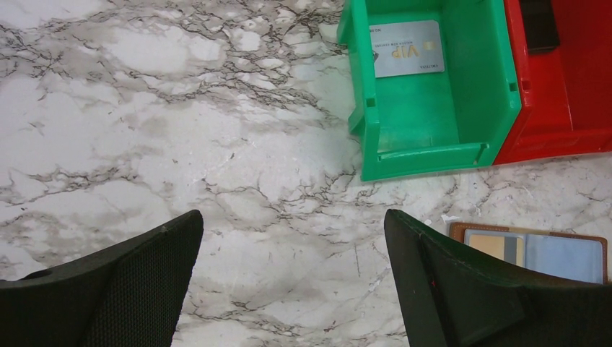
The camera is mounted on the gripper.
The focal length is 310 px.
Give me the range from the camera to the grey card at (405, 48). Answer: 12.2 in
Estimate the distance from the camera to pixel (351, 320). Answer: 11.7 in
How much distance separates the camera from the green bin at (433, 155)? Answer: 10.4 in
Does pixel (297, 90) or pixel (470, 307) sit farther from the camera? Answer: Pixel (297, 90)
What depth would a depth sensor at the camera report for pixel (157, 196)? Answer: 11.7 in
